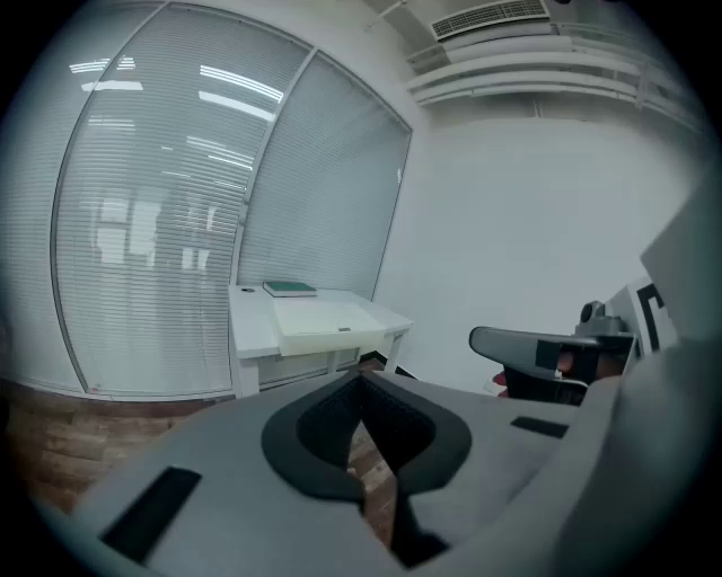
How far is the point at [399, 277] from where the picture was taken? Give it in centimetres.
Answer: 138.2
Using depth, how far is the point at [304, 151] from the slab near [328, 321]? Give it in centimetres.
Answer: 96.0
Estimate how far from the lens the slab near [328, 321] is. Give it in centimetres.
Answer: 48.8
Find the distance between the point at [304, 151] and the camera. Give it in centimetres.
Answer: 79.4
